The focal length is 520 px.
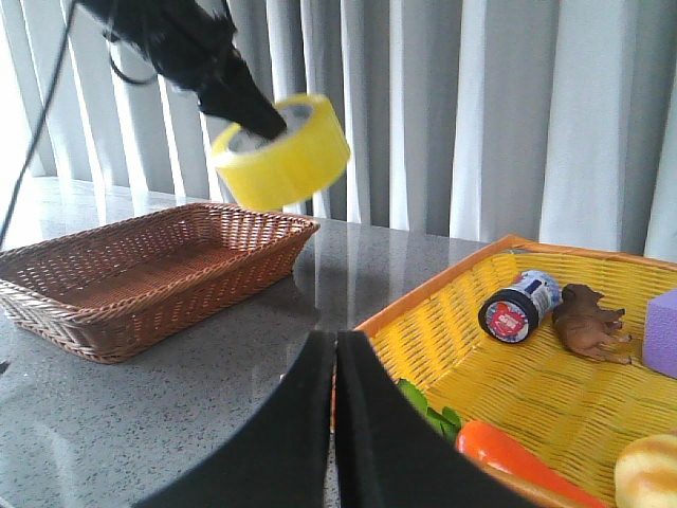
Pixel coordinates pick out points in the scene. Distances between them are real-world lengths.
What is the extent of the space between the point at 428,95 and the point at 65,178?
1017mm

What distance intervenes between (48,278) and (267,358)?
309mm

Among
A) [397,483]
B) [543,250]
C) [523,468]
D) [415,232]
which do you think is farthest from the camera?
[415,232]

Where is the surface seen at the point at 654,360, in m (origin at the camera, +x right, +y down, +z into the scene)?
(0.269, 0.100, 0.443)

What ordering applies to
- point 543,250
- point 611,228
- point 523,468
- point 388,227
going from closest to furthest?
point 523,468 < point 543,250 < point 611,228 < point 388,227

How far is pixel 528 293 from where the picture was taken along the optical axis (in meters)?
0.485

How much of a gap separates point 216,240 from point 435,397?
472mm

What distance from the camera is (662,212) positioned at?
66.8 centimetres

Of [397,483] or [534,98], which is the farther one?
[534,98]

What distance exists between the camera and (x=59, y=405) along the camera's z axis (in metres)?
0.436

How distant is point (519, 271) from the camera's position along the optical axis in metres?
0.583

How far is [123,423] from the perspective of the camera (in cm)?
41.0

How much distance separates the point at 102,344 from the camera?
0.475 meters

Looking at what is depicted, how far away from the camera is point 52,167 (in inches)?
55.92

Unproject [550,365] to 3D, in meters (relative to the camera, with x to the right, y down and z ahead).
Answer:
(0.189, 0.108, 0.459)

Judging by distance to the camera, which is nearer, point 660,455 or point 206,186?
point 660,455

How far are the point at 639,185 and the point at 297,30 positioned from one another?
602 mm

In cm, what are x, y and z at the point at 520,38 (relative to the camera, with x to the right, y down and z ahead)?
(25.7, -28.0, 72.5)

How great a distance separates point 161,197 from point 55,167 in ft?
1.524

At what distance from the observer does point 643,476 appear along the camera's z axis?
286 millimetres

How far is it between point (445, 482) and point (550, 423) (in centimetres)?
36.9

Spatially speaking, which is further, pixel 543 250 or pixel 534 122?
pixel 534 122

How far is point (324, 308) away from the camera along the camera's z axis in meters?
0.596
